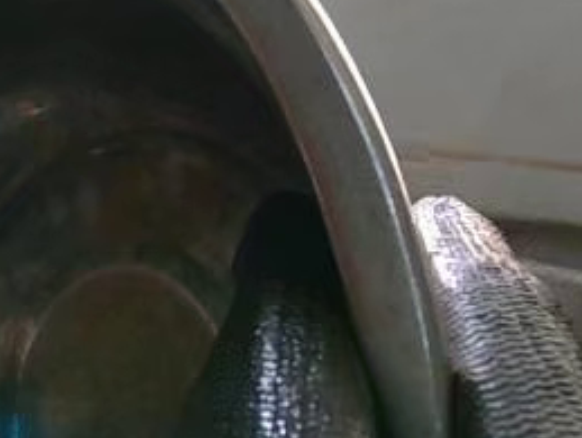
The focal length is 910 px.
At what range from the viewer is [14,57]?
0.456 feet

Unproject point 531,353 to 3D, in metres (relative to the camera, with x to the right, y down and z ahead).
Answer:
(0.017, 0.010, 0.067)

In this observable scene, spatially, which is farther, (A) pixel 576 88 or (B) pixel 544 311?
(A) pixel 576 88

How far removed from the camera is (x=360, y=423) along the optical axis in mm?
64

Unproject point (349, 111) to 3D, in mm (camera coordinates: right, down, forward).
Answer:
(4, -8, 69)

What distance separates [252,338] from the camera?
0.222 feet

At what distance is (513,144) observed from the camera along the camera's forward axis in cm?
49.2

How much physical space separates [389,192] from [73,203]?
0.295 feet

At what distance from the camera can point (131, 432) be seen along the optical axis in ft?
0.47

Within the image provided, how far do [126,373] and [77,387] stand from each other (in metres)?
0.01

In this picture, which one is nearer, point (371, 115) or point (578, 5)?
point (371, 115)

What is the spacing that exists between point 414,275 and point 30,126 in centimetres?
9.5

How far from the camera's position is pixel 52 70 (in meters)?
0.14

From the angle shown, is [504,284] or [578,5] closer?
[504,284]

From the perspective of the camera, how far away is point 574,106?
0.47m

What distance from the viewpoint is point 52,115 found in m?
0.14

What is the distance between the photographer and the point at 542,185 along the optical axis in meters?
0.49

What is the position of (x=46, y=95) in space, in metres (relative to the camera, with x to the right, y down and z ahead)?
(-0.039, -0.020, 0.142)

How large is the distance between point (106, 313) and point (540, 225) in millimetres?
378

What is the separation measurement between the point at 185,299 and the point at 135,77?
3.4cm
